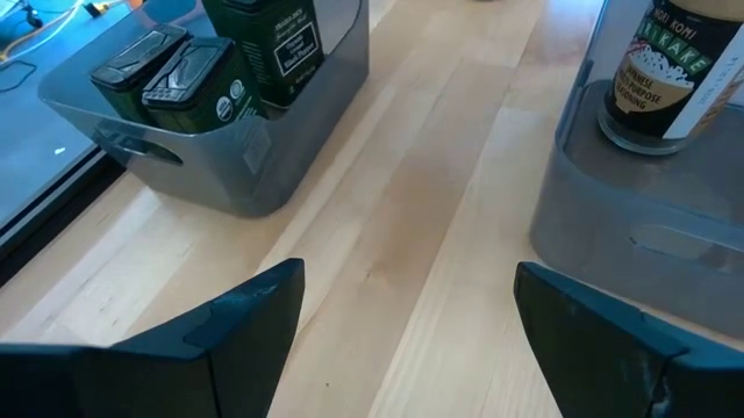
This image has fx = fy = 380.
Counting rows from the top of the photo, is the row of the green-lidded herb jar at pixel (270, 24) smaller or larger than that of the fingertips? The row number is smaller for the green-lidded herb jar at pixel (270, 24).
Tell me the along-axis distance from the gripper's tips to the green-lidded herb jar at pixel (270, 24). Close to 18.2 cm.
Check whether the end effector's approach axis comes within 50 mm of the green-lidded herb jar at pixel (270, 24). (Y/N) N.
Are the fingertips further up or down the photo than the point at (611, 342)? The fingertips are further up in the photo.
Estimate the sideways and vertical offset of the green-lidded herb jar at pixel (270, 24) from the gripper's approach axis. Go 8.1 cm to the left and 8.8 cm up.
